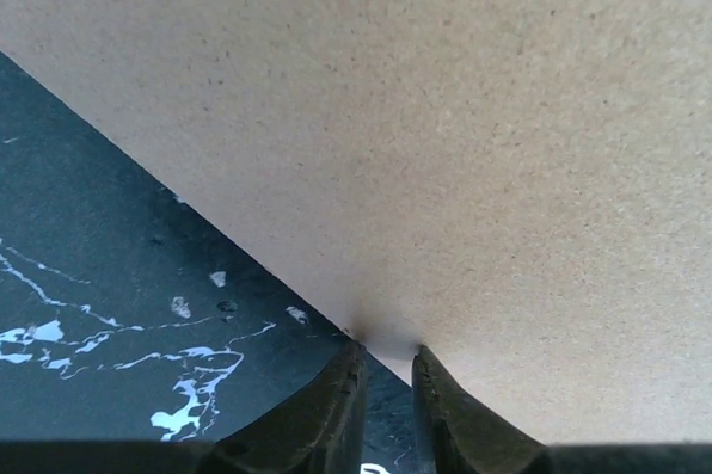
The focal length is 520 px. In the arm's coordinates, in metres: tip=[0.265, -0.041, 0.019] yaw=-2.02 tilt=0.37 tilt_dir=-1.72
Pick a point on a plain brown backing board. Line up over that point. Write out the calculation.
Plain brown backing board: pixel (575, 190)
Going straight down, the gripper lands at: (387, 352)
Gap right in the image ~ 0.036 m
Gap up in the image ~ 0.057 m
Image right, in the arm's axes = (cos(yaw), sin(yaw)) = (cos(-2.02), sin(-2.02)) = (-0.434, -0.901)
Image up, in the arm's axes = (-sin(yaw), cos(yaw)) = (0.901, -0.434)
Move = gap right * image right + gap up * image up = 0.036 * (-0.434, -0.901) + 0.057 * (0.901, -0.434) = (0.036, -0.057) m
New position = tip + move = (0.265, -0.041) + (0.036, -0.057) = (0.301, -0.098) m
Length of the move = sqrt(0.036**2 + (-0.057)**2) = 0.067 m
Lined up to begin with (within 0.02 m)? 0.067 >= 0.02, so no
